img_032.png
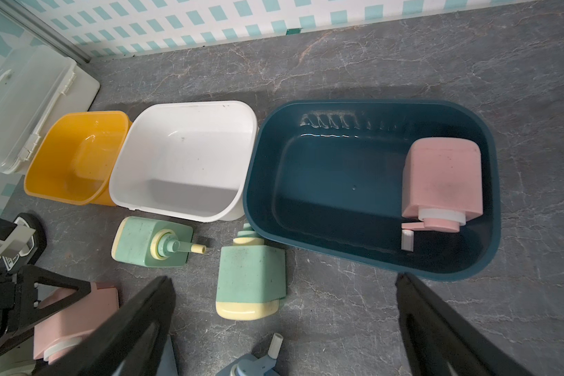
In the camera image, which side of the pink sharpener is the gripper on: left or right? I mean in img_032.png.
left
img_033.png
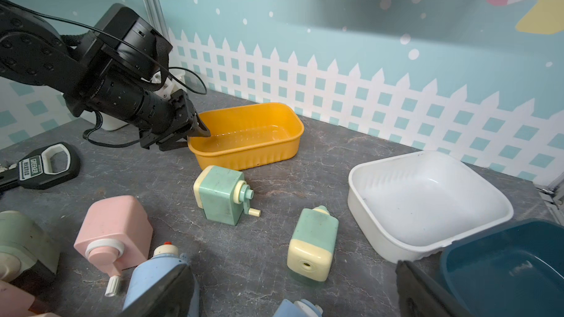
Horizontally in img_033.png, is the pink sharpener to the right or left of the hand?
left
